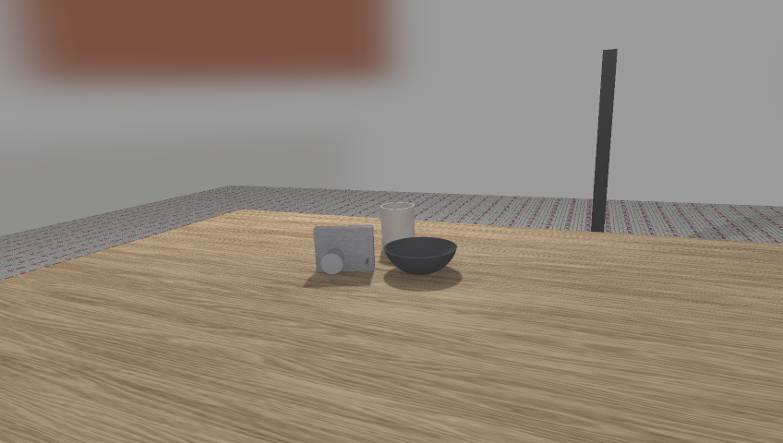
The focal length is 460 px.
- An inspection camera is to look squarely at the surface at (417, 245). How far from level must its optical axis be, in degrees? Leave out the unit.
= 30
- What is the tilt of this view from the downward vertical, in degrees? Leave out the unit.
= 77
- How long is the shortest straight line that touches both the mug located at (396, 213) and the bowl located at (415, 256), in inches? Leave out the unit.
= 1.6
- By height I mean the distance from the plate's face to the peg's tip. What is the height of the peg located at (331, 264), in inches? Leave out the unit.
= 1.3
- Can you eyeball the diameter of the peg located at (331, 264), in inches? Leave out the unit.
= 1.6
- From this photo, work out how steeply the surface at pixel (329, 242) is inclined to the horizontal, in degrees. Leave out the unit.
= 90
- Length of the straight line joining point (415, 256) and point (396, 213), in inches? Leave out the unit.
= 4.1
